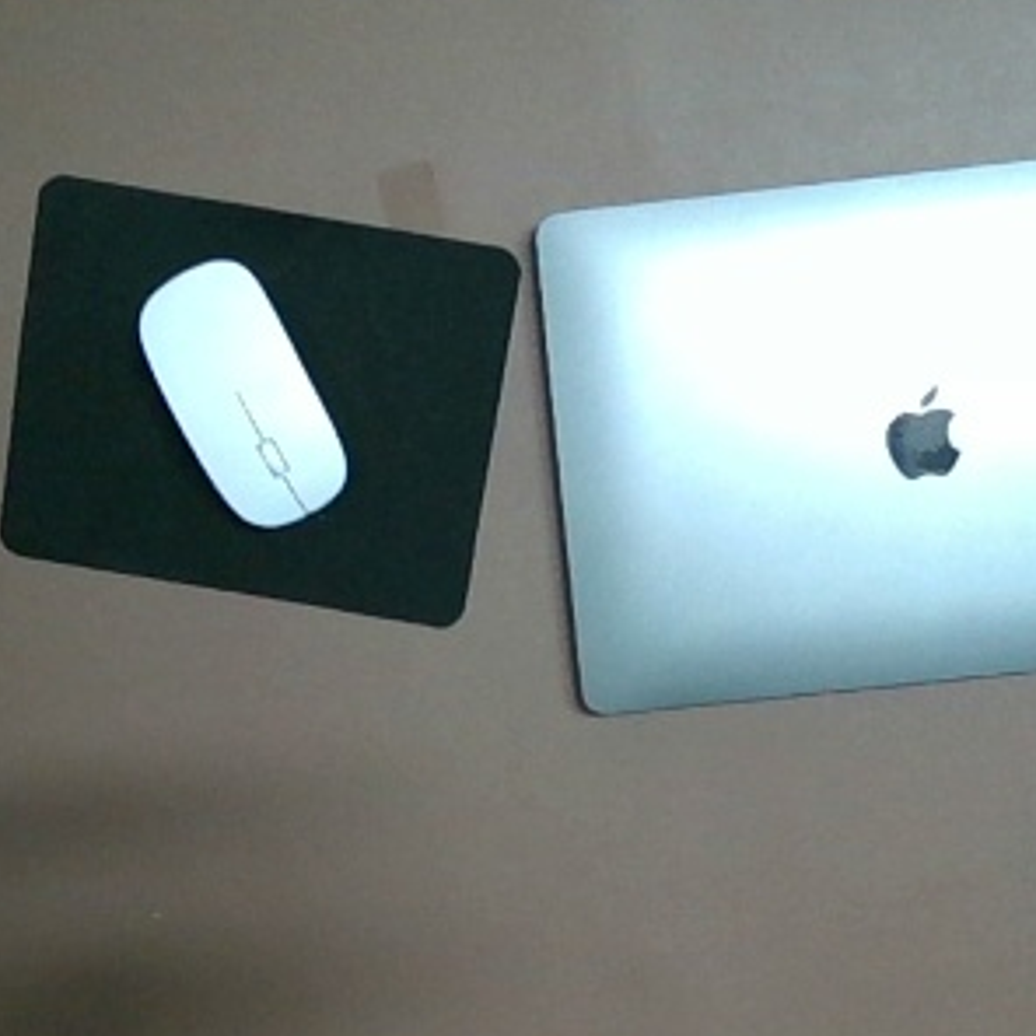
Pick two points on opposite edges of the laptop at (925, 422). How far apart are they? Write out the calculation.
Physical size ≈ 20.9 cm
Edges: (901, 179), (952, 677)
Size in the image = √((952 - 901)² + (677 - 179)²) = 501 px
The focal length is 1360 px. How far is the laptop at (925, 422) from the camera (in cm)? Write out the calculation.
Distance from the camera = focal length · physical size / size in the image = 1360 · 20.9 / 501 = 56.7 cm
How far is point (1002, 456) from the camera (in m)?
0.570
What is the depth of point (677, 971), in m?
0.616
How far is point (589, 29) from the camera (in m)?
0.555
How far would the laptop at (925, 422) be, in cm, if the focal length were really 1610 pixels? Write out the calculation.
Distance from the camera = focal length · physical size / size in the image = 1610 · 20.9 / 501 = 67.2 cm
